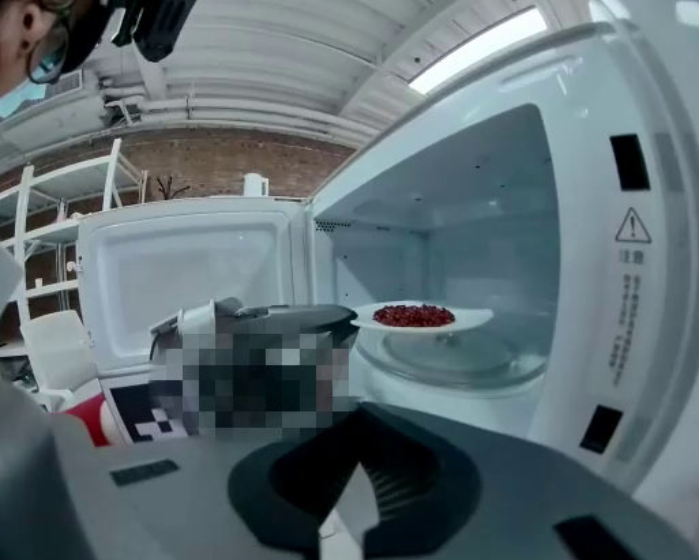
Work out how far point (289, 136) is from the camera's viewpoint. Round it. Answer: Approx. 2.0 metres
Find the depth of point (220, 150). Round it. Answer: Approx. 1.7 metres
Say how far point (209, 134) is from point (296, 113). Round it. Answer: Approx. 0.9 metres
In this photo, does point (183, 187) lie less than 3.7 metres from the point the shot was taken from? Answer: Yes
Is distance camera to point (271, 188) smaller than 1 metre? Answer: No
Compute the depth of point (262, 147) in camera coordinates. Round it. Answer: Approx. 1.9 metres
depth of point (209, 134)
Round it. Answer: Approx. 1.7 metres
